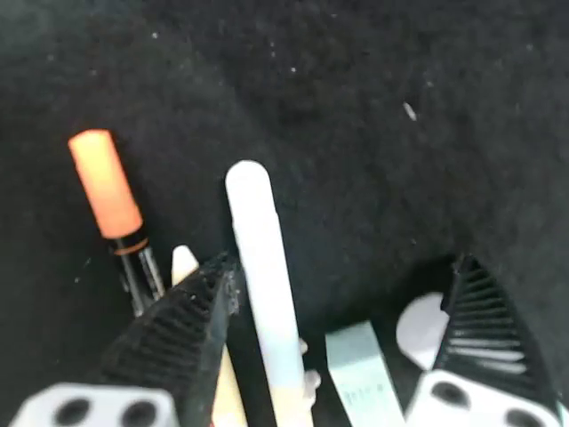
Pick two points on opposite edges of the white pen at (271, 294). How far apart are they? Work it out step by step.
Actual size: about 1.2 cm
Edge pixels: (249, 299), (291, 290)
Apparent size = sqrt((291 - 249)^2 + (299 - 290)^2) = 43 px
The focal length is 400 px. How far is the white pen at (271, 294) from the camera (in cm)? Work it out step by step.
Distance = focal length * actual size / apparent size = 400 * 1.2 / 43 = 11.2 cm
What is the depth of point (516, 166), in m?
0.111
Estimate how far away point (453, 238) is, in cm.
11.8
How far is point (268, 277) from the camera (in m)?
0.113
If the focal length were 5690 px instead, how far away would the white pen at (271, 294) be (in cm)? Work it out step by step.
Distance = focal length * actual size / apparent size = 5690 * 1.2 / 43 = 158.8 cm
